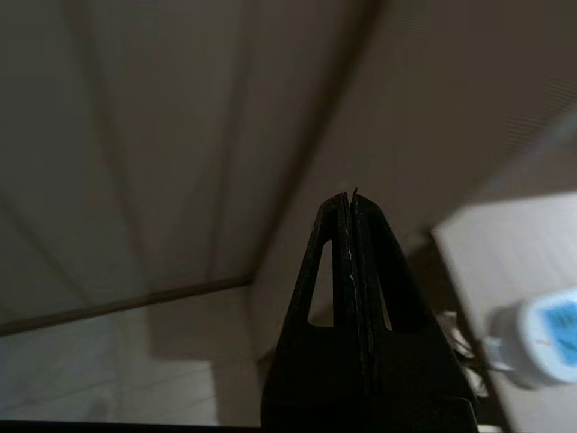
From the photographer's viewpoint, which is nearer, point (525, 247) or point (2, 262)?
point (525, 247)

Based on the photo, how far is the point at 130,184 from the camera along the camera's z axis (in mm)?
513

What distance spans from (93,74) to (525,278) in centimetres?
41.1

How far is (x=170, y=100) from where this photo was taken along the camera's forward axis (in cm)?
41.1

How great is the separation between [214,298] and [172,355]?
16.1 centimetres

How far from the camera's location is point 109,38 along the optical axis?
1.082 feet

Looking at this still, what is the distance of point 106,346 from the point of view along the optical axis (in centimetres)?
88.2

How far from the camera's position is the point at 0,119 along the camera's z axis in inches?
14.43

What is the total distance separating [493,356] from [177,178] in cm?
42.5

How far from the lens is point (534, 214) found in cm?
34.6

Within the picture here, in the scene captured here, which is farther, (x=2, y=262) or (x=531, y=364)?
(x=2, y=262)

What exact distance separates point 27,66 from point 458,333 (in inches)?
16.01

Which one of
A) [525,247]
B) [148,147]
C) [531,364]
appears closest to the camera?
[531,364]

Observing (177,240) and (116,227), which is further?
(177,240)

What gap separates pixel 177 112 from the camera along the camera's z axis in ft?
1.405

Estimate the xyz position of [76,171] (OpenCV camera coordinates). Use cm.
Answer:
(-23.9, -5.1, 45.8)

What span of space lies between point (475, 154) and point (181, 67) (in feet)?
0.903

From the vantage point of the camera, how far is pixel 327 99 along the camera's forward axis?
0.485m

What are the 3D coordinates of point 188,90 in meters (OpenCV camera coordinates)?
(-0.101, -0.128, 0.407)

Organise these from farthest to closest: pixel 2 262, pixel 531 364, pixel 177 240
1. pixel 177 240
2. pixel 2 262
3. pixel 531 364

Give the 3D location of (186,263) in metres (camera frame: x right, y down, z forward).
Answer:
(-0.203, 0.095, 0.791)

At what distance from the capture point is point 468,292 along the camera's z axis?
0.956ft

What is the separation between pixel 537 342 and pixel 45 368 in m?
0.918
